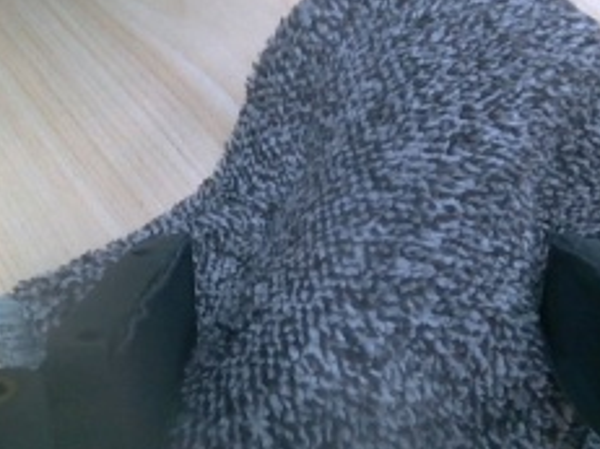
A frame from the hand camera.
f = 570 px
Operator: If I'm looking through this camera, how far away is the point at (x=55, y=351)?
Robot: Around 6.5 centimetres.
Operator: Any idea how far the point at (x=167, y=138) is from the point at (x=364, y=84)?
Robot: Around 6.4 centimetres.
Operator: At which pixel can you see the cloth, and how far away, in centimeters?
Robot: (x=445, y=123), 9.3 centimetres
